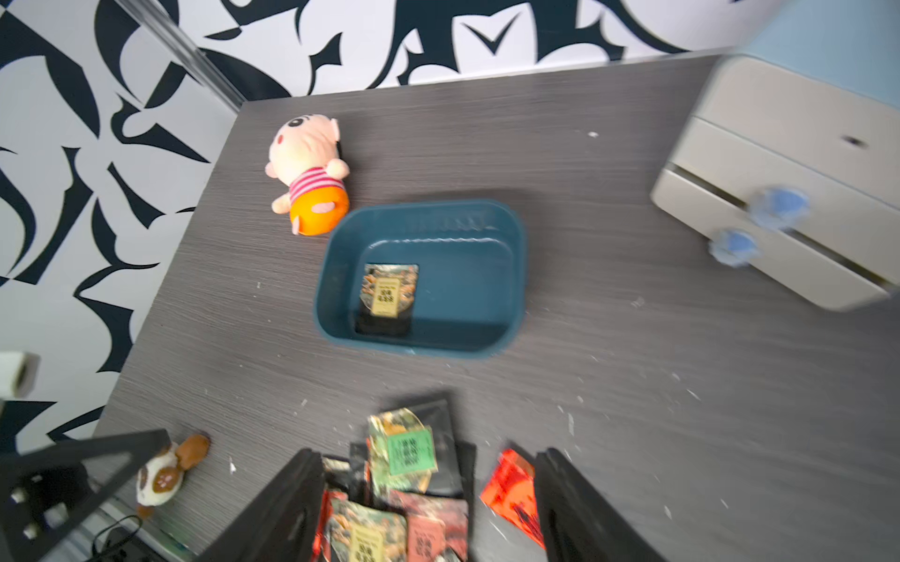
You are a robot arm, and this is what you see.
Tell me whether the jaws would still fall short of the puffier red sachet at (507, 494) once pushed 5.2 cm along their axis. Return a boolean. True
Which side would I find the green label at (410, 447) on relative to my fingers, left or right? left
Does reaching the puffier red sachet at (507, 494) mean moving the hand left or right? right
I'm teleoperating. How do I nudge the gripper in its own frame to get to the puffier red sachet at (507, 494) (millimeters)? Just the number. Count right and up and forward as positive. [65, -217, 123]
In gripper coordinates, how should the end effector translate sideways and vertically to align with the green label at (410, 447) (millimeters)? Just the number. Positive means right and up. [-30, -201]
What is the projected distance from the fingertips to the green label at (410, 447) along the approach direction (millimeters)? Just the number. 158
